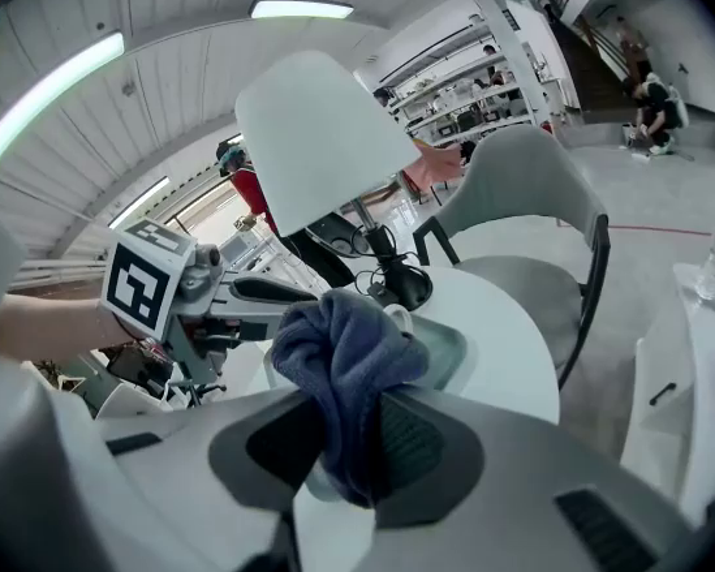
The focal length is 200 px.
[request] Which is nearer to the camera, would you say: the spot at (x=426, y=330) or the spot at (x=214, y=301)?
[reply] The spot at (x=214, y=301)
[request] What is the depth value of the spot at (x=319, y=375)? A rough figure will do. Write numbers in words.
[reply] Nine centimetres
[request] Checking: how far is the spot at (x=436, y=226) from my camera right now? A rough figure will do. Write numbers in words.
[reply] Sixty-two centimetres
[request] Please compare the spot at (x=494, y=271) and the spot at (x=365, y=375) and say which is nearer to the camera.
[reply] The spot at (x=365, y=375)
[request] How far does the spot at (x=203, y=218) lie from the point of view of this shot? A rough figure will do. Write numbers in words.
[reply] Three hundred forty centimetres
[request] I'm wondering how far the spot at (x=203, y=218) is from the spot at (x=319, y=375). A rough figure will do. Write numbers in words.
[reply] Four hundred eighty-nine centimetres
